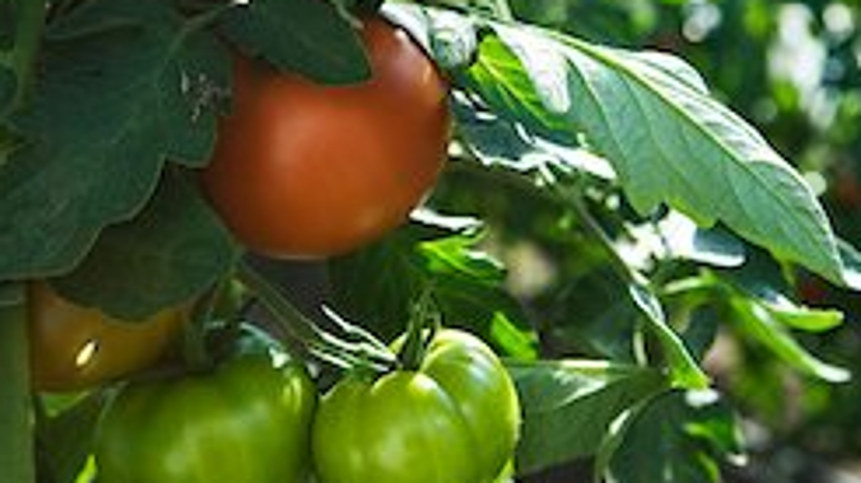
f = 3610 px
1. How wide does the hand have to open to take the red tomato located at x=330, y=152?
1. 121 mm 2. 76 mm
2
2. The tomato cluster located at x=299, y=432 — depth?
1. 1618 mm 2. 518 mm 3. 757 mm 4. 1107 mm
4
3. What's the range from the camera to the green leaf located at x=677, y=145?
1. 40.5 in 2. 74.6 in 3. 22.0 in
1
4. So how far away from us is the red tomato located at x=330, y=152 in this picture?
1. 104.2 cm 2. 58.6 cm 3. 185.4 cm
1
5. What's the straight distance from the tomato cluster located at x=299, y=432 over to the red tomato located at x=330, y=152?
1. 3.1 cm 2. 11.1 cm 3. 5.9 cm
2
